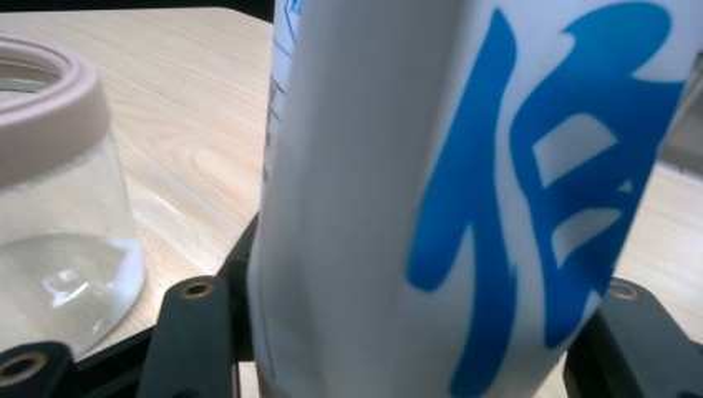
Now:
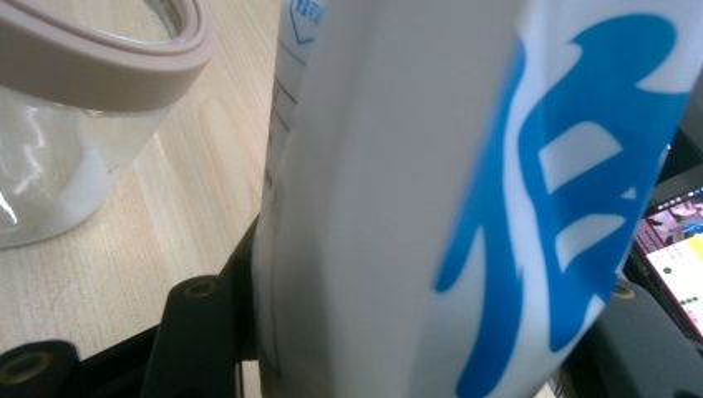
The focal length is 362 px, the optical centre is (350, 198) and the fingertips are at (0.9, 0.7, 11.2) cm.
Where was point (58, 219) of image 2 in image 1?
[119, 303]
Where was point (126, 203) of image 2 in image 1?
[167, 264]
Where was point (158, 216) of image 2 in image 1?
[203, 262]
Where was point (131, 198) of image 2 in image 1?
[169, 257]
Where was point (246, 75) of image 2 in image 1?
[216, 114]
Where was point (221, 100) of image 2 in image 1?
[206, 145]
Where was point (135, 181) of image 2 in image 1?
[156, 237]
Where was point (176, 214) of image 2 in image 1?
[219, 253]
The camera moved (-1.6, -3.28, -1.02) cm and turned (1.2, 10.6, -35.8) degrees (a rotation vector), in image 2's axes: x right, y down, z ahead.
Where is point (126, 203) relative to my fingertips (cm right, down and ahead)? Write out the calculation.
Same point in image 1: (167, 264)
Lens distortion: small
Corrected for the turn = (167, 264) rotated by (-1.2, -10.6, 35.8) degrees = (70, 123)
Disparity in y = 123 - 203 = -80 px
Pixels from centre = 123 - 198 = -75 px
Depth = (focal length · move down - pixels from centre · move ahead) / disparity = (362 · (-3.28) - (-75) · (-1.02)) / (-80) = (-1187.36 - 76.5) / (-80) = -1263.86 / (-80) = 15.8 cm
Right of the camera = (x - centre x) · depth / focal length = (126 - 350) · 15.8 / 362 = -9.8 cm
Down from the camera = (y - centre y) · depth / focal length = (203 - 198) · 15.8 / 362 = 0.2 cm
From the fingertips = (right, down, depth) - fingertips = (-9.8, 0.2, 15.8) - (0.9, 0.7, 11.2) = (-10.7, -0.5, 4.6) cm
Would the fingertips close on that exact spot? no
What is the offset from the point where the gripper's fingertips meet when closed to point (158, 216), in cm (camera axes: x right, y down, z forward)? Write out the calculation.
Same point in image 1: (203, 262)
Lens distortion: small
Corrected for the turn = (203, 262) rotated by (-1.2, -10.6, 35.8) degrees = (108, 146)
Disparity in y = 146 - 216 = -70 px
Pixels from centre = 146 - 198 = -52 px
Depth = (focal length · move down - pixels from centre · move ahead) / disparity = (362 · (-3.28) - (-52) · (-1.02)) / (-70) = (-1187.36 - 53.04) / (-70) = -1240.4 / (-70) = 17.7 cm
Right of the camera = (x - centre x) · depth / focal length = (158 - 350) · 17.7 / 362 = -9.4 cm
Down from the camera = (y - centre y) · depth / focal length = (216 - 198) · 17.7 / 362 = 0.9 cm
From the fingertips = (right, down, depth) - fingertips = (-9.4, 0.9, 17.7) - (0.9, 0.7, 11.2) = (-10.3, 0.2, 6.5) cm
Would the fingertips close on that exact spot? no
